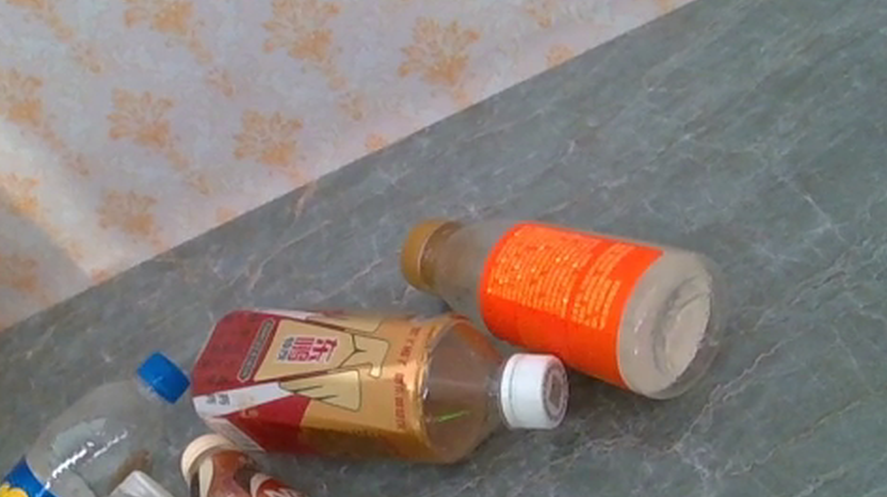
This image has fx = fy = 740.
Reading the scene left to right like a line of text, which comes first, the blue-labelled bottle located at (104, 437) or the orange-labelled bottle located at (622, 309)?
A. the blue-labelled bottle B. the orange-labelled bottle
A
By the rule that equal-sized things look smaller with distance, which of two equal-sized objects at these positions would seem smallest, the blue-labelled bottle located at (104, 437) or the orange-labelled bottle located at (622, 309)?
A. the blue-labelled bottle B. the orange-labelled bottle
A
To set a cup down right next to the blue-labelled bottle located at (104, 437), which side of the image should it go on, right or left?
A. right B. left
B
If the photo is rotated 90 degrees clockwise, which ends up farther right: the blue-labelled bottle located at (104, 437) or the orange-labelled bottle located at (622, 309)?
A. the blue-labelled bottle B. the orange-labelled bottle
B
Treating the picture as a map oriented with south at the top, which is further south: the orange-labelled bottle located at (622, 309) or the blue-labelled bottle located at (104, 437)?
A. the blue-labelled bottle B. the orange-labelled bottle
B
